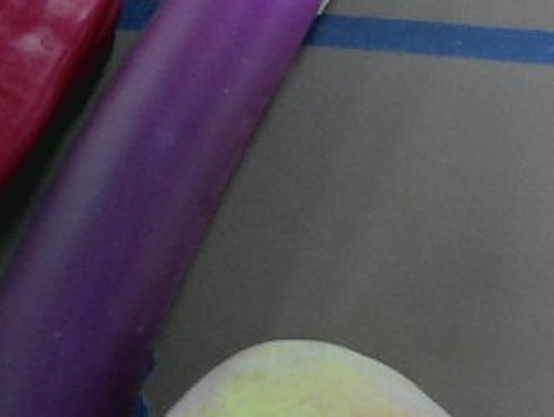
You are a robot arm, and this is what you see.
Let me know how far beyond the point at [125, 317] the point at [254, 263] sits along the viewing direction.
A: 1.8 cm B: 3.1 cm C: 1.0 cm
B
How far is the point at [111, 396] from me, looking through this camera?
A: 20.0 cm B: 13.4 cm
A
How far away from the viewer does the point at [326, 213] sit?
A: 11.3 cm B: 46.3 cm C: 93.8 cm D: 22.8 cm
D
